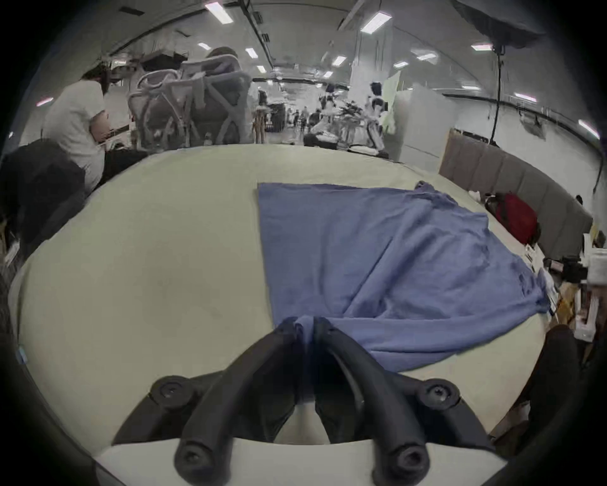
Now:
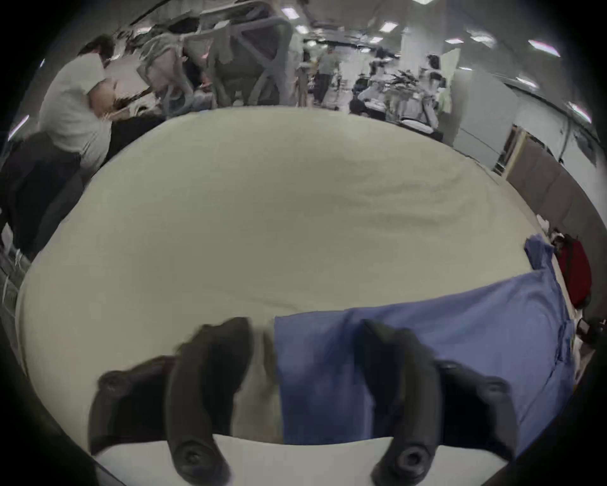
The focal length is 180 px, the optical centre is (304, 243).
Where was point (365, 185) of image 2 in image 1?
[291, 179]
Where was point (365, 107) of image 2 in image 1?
[317, 140]
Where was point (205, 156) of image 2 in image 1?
[196, 173]
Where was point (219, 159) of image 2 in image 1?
[206, 174]
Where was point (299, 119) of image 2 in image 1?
[255, 152]
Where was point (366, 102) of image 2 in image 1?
[318, 136]
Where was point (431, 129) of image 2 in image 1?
[376, 151]
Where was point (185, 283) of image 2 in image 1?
[199, 212]
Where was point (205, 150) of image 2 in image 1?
[195, 171]
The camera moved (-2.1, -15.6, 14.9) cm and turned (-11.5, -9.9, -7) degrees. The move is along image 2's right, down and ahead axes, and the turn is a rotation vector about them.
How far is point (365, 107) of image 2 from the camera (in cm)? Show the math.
Match in image 1: (317, 140)
Lens distortion: too large to triangulate
Depth by eye ≈ 248.8 cm
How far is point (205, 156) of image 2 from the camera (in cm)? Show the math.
Match in image 1: (196, 173)
Lens distortion: too large to triangulate
Depth by eye ≈ 27.3 cm
